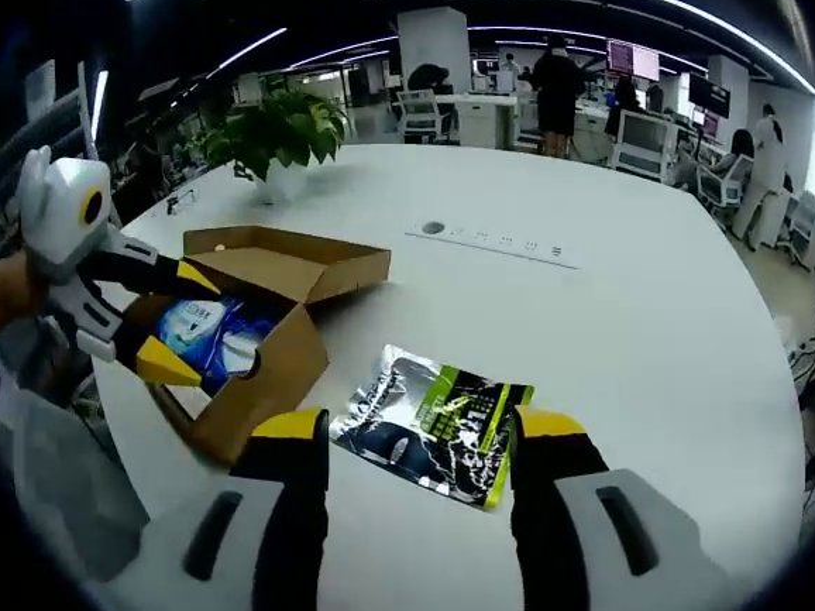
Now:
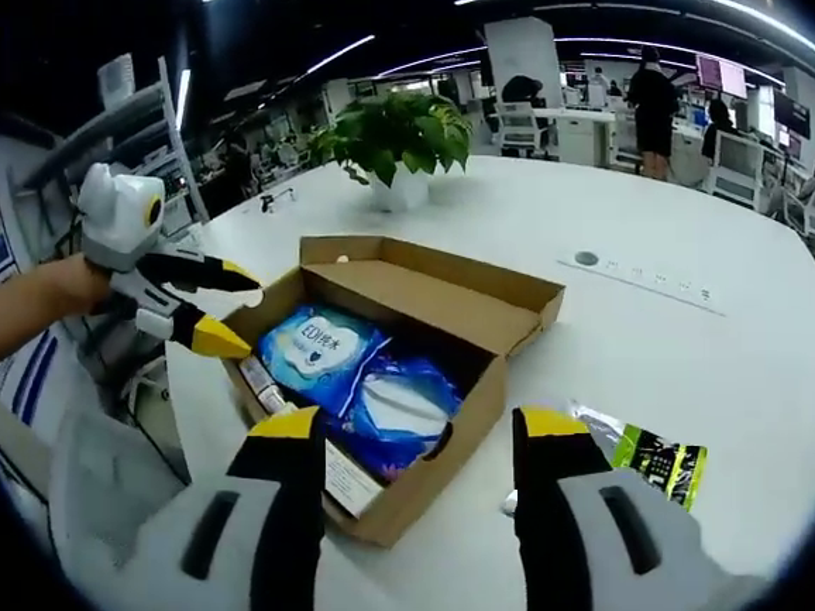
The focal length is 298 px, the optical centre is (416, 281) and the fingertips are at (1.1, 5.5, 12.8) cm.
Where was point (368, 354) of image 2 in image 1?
[225, 317]
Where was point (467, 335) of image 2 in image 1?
[286, 292]
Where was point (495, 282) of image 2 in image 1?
[316, 249]
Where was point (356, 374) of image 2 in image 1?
[216, 333]
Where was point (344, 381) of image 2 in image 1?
[210, 341]
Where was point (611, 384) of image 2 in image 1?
[435, 332]
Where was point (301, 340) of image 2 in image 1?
[185, 316]
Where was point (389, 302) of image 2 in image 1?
[244, 276]
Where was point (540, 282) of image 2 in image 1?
[357, 247]
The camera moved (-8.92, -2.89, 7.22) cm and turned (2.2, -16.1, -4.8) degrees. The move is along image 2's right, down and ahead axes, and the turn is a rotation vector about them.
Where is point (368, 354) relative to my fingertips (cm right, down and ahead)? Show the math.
Match in image 1: (225, 317)
Lens distortion: too large to triangulate
Estimated depth ≈ 27.2 cm
Right of the camera ≈ -4.6 cm
Down from the camera ≈ 6.9 cm
From the fingertips = (right, down, depth) - fingertips = (-4.6, 6.9, 27.2) - (1.1, 5.5, 12.8) = (-5.7, 1.4, 14.4) cm
Between the fingers? no
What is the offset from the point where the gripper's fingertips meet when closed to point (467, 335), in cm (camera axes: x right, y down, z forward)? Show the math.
Match in image 1: (286, 292)
Lens distortion: too large to triangulate
Estimated depth ≈ 22.9 cm
Right of the camera = (x - centre x) * depth / focal length = (467 - 416) * 22.9 / 298 = 3.9 cm
Down from the camera = (y - centre y) * depth / focal length = (335 - 281) * 22.9 / 298 = 4.1 cm
From the fingertips = (right, down, depth) - fingertips = (3.9, 4.1, 22.9) - (1.1, 5.5, 12.8) = (2.8, -1.4, 10.1) cm
Between the fingers? no
